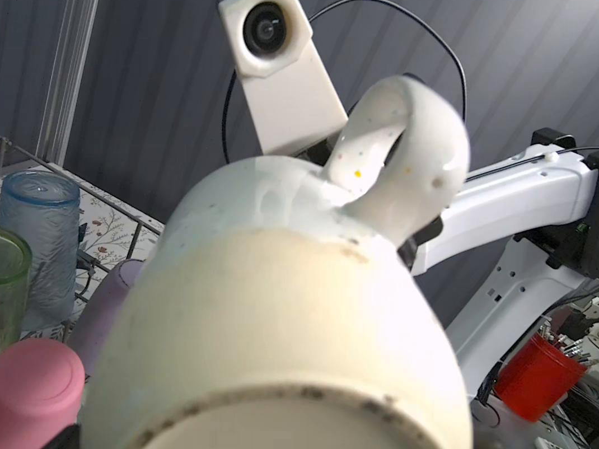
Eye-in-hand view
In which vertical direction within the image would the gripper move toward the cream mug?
up

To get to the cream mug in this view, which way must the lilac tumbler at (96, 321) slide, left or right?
right

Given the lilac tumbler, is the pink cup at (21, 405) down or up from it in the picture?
down

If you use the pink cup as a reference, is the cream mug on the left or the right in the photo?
right

